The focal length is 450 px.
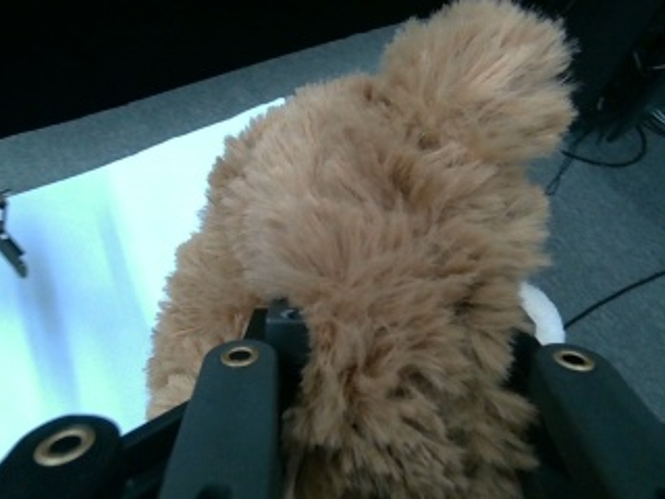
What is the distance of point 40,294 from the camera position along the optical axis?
52.6cm

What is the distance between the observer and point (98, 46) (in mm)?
1121

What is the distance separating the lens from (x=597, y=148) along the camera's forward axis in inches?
63.49

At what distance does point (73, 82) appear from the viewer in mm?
1171

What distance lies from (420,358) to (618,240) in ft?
5.32

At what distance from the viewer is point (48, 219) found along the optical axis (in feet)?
1.88

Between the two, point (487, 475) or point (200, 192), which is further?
point (200, 192)

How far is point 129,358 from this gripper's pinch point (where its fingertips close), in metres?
0.46

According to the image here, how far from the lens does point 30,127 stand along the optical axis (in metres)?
1.23

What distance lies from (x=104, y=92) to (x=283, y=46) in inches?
21.39

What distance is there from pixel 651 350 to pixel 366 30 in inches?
51.71

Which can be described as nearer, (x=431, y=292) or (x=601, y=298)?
(x=431, y=292)

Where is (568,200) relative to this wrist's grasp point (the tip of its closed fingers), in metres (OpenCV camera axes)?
(0.776, -0.169, 1.382)

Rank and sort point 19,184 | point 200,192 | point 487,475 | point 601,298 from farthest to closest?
point 601,298 > point 19,184 > point 200,192 > point 487,475

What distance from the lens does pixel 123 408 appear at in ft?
1.55

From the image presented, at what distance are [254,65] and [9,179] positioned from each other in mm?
768

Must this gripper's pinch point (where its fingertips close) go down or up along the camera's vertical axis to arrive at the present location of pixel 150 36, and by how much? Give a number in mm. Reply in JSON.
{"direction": "up", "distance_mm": 560}

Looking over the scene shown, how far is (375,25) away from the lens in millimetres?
1523

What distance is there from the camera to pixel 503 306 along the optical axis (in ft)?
0.27

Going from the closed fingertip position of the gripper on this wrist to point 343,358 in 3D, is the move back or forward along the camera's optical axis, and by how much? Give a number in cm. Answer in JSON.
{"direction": "back", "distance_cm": 3.3}

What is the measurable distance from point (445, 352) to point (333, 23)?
1.53 metres

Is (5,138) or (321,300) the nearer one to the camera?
(321,300)

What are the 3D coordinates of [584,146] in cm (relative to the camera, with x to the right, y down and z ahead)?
(90.9, -37.0, 161.3)

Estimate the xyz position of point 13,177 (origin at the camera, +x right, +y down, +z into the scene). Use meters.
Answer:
(-0.856, -0.193, 1.209)

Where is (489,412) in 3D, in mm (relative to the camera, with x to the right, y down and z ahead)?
(27, 28, 78)

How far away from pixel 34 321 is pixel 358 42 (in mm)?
1360

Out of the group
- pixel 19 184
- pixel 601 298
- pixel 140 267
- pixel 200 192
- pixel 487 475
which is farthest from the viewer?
pixel 601 298
